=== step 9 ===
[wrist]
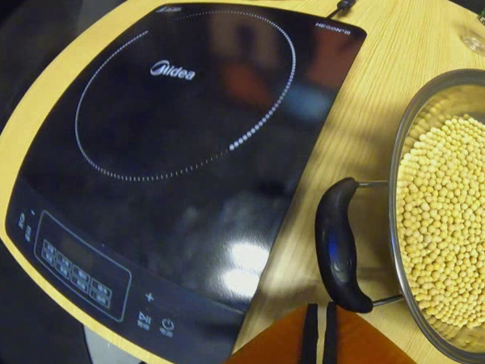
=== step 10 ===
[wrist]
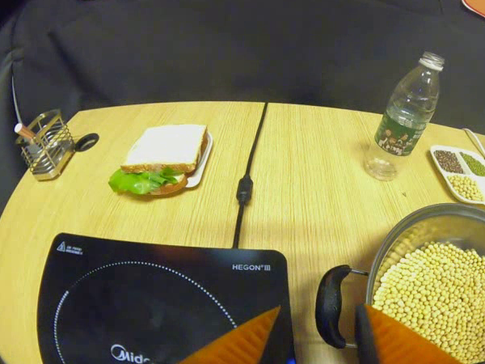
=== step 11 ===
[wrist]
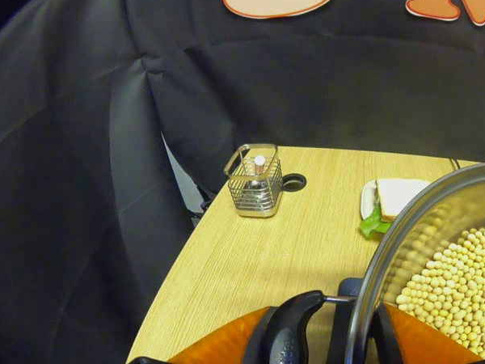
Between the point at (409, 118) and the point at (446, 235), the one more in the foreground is the point at (446, 235).
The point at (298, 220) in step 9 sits 18.4 centimetres from the camera.
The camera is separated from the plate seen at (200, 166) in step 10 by 35.9 centimetres.
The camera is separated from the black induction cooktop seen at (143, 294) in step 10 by 19.2 centimetres.
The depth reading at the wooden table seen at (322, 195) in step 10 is 33.3 centimetres.
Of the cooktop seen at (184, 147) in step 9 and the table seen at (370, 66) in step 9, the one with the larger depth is the table.
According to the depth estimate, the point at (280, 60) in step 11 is 48.0 centimetres from the camera.
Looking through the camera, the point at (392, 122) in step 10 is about 29.1 centimetres away.
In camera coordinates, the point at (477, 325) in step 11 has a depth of 9.1 centimetres.
